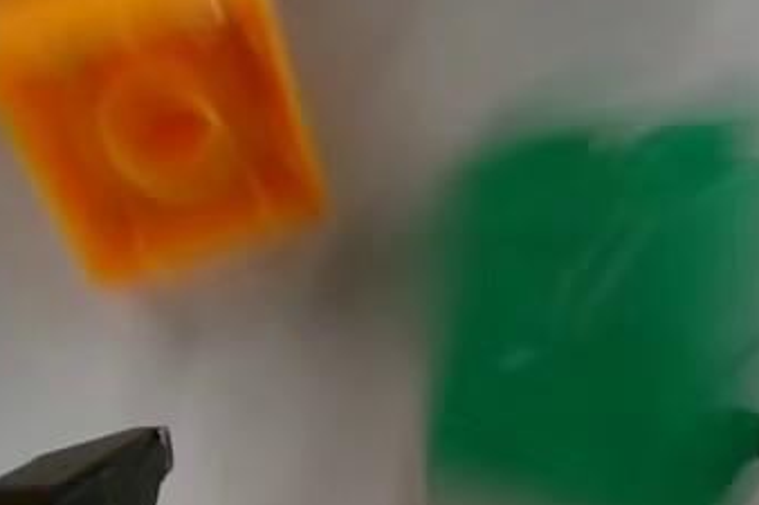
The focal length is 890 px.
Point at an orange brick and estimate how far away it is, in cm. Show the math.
Pixel: (126, 57)
Opposite edges: (18, 143), (283, 58)
Apparent span = √((283 − 18)² + (143 − 58)²) = 278 px
True span ≈ 3.1 cm
Distance from the camera = focal length × true span / apparent span = 890 × 3.1 / 278 = 9.9 cm
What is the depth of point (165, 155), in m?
0.10
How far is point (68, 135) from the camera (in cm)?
9.9
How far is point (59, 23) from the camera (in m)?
0.09
